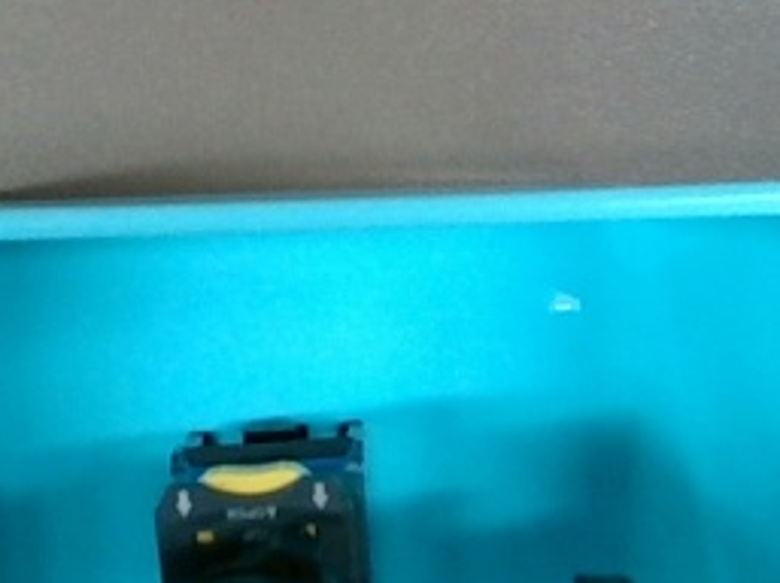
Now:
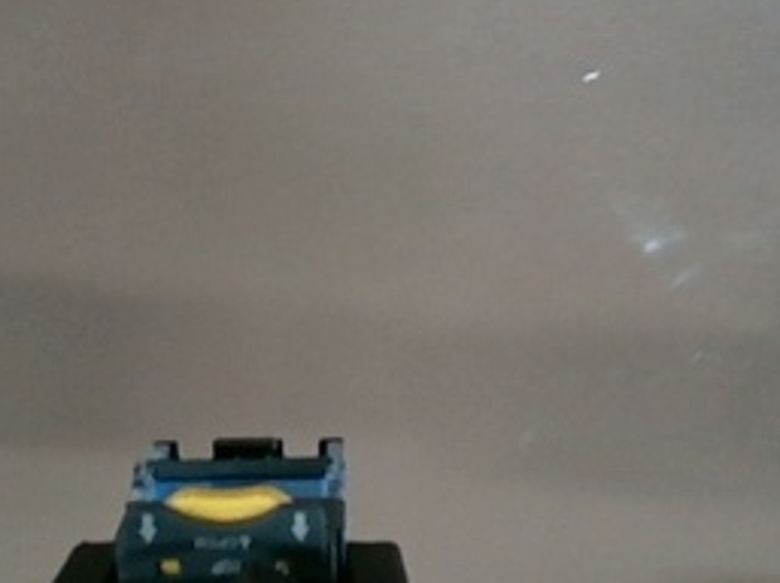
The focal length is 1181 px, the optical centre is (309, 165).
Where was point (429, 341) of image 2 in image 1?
out of view
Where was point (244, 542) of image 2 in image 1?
moved
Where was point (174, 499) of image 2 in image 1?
moved
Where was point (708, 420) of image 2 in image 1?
out of view
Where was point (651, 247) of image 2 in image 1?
out of view
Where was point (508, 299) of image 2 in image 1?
out of view
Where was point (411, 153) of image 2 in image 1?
out of view
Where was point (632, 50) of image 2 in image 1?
out of view
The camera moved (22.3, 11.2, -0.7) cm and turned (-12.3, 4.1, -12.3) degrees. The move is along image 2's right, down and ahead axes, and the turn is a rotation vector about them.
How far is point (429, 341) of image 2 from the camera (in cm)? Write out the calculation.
Same point in image 1: out of view, so can't triangulate
Depth ≈ 25.5 cm
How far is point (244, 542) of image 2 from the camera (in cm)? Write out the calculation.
Same point in image 1: it moved, so can't triangulate
Depth ≈ 14.2 cm
